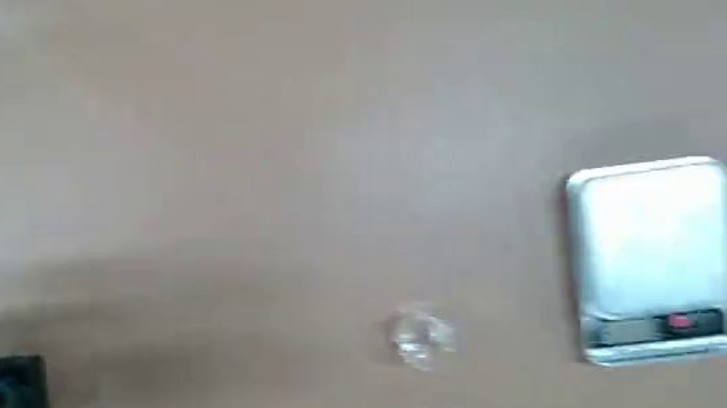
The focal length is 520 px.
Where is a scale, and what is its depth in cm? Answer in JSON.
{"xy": [647, 222], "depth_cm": 50.4}
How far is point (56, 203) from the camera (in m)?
0.560
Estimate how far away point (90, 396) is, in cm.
56.7
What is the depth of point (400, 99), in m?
0.541
